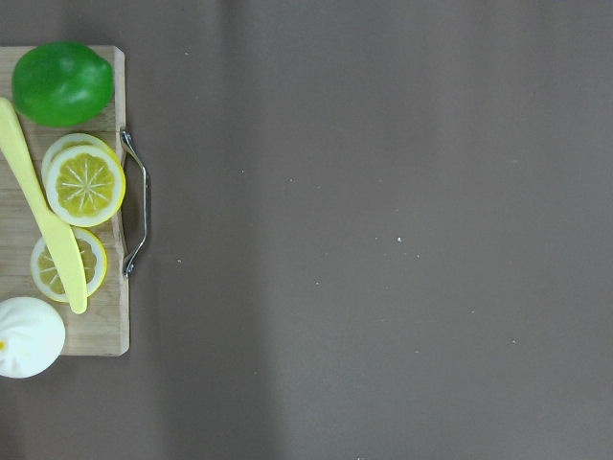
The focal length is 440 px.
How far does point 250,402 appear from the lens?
36.2 centimetres

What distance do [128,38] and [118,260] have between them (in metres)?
0.175

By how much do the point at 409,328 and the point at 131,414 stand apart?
0.782 feet

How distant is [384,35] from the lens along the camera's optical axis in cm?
34.5

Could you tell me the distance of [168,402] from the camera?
1.191ft

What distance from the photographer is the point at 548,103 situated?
0.346 meters

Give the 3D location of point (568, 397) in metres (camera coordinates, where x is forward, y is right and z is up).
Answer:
(0.357, 0.211, -0.137)

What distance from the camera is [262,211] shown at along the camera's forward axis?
0.354 meters

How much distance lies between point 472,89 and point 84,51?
28.4 centimetres

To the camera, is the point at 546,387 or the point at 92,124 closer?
the point at 92,124

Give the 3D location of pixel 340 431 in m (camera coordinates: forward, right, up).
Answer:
(0.362, 0.027, -0.166)

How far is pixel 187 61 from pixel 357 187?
6.58 inches

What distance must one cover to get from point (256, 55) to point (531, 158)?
0.757ft

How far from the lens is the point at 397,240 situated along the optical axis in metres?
0.353

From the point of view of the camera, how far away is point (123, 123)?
0.345 m

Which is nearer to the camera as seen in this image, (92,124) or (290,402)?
(92,124)

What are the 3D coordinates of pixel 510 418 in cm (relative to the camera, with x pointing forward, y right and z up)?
(35.9, 16.4, -15.4)

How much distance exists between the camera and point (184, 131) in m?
0.352

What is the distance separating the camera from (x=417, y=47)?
34.5 cm

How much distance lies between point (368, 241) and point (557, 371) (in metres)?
0.186
